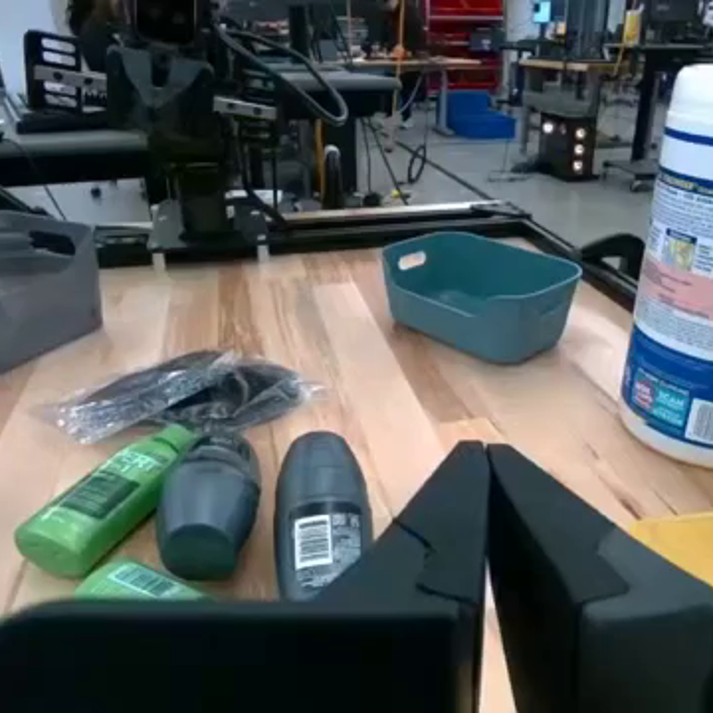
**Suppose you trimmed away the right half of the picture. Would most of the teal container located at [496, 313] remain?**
no

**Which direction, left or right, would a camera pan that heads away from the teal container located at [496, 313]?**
left

